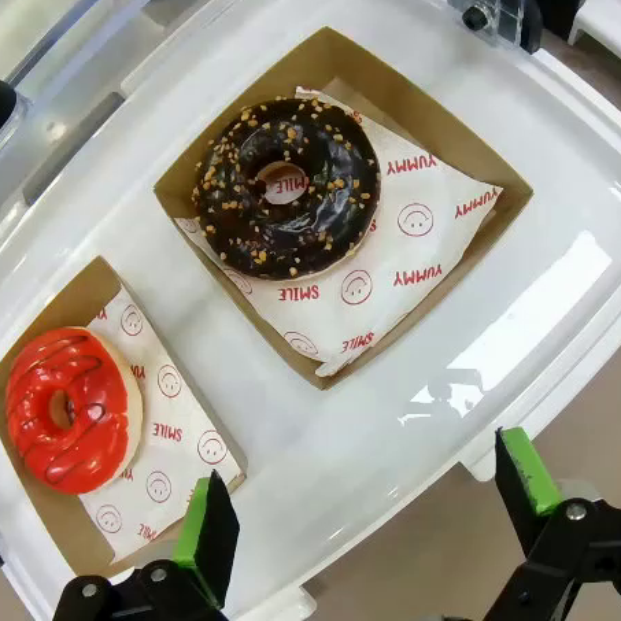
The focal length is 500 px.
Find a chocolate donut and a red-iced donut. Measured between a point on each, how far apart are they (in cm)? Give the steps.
Chocolate donut: pixel (269, 240), depth ≈ 22.0 cm
Red-iced donut: pixel (77, 459), depth ≈ 21.5 cm
Gap across the image ≈ 13.9 cm
Depth gap = 22.0 − 21.5 = 0.5 cm
Straight-line distance = √(gap across the image² + depth gap²) = √(13.9² + 0.5²) = 13.9 cm
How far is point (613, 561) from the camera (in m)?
0.077
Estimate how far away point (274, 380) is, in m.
0.236
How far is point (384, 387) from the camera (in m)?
0.226
